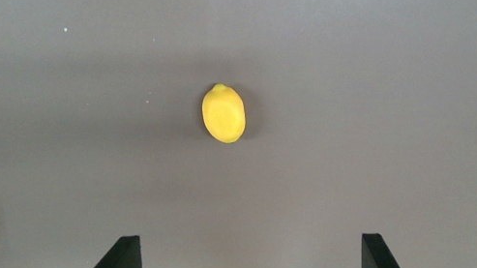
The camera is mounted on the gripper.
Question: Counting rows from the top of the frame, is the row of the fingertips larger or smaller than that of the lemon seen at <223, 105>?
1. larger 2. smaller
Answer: 1

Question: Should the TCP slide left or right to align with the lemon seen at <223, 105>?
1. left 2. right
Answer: 1

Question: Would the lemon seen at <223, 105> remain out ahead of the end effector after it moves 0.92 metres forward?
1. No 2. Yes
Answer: 1

